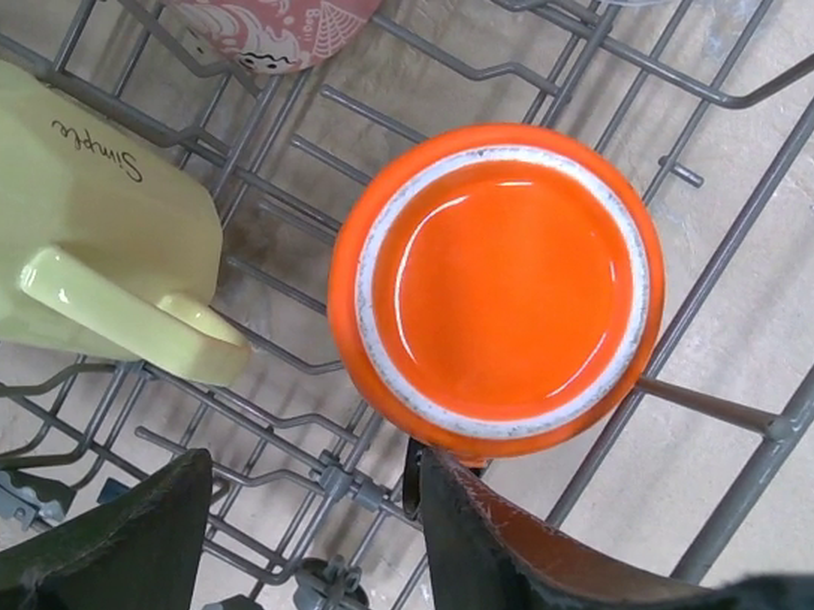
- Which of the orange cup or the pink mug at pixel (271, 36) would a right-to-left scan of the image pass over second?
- The pink mug
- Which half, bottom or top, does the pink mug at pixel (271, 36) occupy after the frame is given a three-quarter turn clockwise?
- Bottom
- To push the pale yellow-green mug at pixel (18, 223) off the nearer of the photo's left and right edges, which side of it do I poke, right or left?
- Right
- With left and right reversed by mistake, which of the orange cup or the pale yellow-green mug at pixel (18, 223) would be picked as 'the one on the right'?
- The pale yellow-green mug
